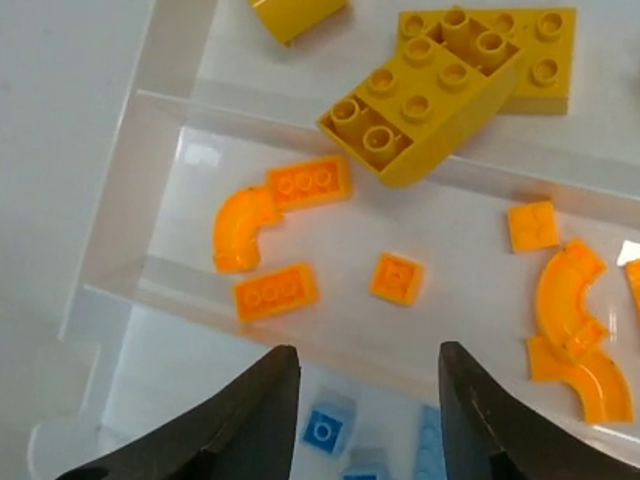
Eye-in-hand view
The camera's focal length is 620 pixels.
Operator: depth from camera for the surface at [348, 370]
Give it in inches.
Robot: I'd estimate 9.3 in.
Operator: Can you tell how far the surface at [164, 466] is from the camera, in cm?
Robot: The surface at [164, 466] sits about 7.8 cm away.
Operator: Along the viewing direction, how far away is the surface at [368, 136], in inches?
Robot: Somewhere near 7.3 in.
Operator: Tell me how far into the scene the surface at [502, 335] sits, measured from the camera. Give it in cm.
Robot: About 21.7 cm.
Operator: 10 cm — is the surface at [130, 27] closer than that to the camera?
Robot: No.
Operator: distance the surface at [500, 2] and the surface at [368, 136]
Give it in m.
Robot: That's roughly 0.094 m.
